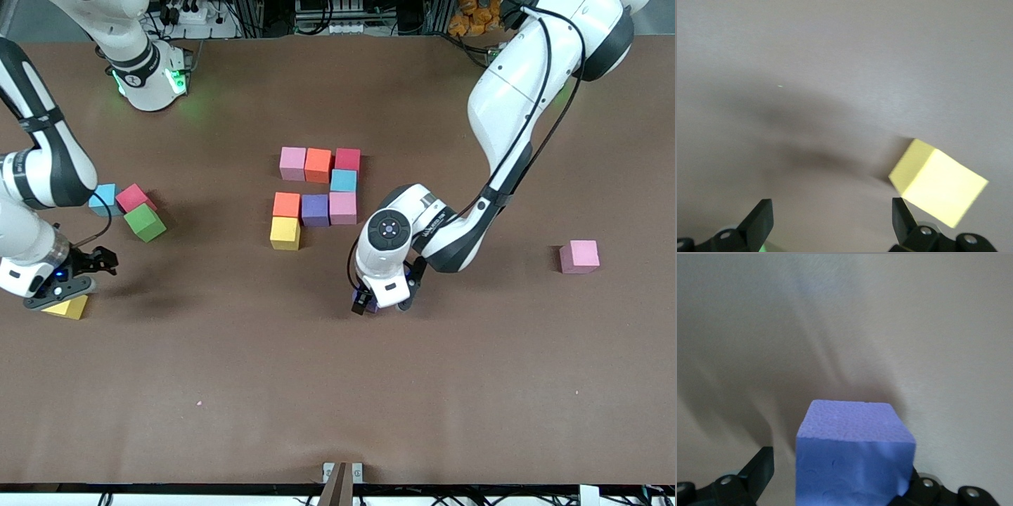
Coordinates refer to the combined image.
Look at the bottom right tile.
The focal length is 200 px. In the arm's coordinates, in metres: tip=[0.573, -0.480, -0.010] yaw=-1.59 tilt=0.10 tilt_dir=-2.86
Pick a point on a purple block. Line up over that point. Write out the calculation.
Purple block: pixel (852, 458)
Spot straight below the gripper: (834, 459)
Gap right in the image ~ 0.012 m
Gap up in the image ~ 0.037 m
Image right, in the arm's axes = (cos(yaw), sin(yaw)) = (cos(-1.59), sin(-1.59)) = (-0.019, -1.000)
Image up, in the arm's axes = (-sin(yaw), cos(yaw)) = (1.000, -0.019)
Move = gap right * image right + gap up * image up = 0.012 * (-0.019, -1.000) + 0.037 * (1.000, -0.019) = (0.037, -0.013) m
New position = tip + move = (0.573, -0.480) + (0.037, -0.013) = (0.610, -0.493) m
Distance to move = sqrt(0.037**2 + (-0.013)**2) = 0.039 m
Lined up already (within 0.02 m)? 0.039 >= 0.02, so no
